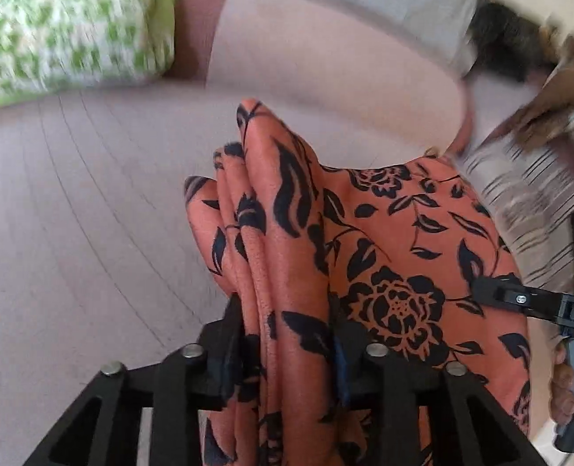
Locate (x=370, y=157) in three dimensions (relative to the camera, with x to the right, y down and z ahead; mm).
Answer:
(155, -140, 474)

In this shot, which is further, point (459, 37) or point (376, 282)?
point (459, 37)

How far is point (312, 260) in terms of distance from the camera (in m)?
0.092

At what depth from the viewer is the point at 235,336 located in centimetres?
8.2

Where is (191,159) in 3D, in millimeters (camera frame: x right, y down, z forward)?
(-118, -90, 312)

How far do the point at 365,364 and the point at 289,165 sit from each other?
76 millimetres

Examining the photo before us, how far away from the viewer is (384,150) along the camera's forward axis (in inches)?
20.59

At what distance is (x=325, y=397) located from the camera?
2.98 inches

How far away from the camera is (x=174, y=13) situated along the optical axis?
33.2cm

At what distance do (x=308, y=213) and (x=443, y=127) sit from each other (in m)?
0.703

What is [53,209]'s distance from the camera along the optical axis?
0.199m

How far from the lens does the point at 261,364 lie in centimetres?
8.3

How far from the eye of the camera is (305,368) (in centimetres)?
7.8

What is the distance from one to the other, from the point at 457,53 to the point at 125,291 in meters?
0.923

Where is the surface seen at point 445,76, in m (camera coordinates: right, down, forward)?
(0.446, -0.435, 0.569)

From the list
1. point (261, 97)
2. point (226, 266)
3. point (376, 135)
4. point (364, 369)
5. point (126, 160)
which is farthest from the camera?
point (376, 135)

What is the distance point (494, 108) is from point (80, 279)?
3.422 feet

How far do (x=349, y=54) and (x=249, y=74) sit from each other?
0.692 feet

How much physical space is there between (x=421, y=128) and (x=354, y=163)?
1.005ft

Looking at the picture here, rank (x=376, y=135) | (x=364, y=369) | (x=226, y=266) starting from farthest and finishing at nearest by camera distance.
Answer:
(x=376, y=135)
(x=226, y=266)
(x=364, y=369)

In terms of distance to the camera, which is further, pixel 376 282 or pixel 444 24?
pixel 444 24

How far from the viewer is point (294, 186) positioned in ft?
0.327
